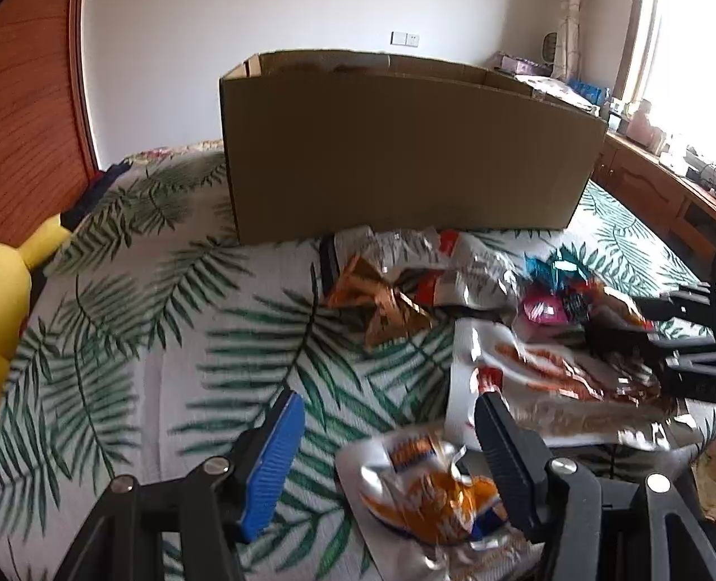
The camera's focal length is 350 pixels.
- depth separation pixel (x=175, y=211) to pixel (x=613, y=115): 95cm
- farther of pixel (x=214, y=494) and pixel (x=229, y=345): pixel (x=229, y=345)
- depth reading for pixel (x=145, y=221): 27cm
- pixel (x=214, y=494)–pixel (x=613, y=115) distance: 199cm
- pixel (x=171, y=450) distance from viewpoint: 13cm
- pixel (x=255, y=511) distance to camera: 7cm
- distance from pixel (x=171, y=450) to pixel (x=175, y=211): 22cm
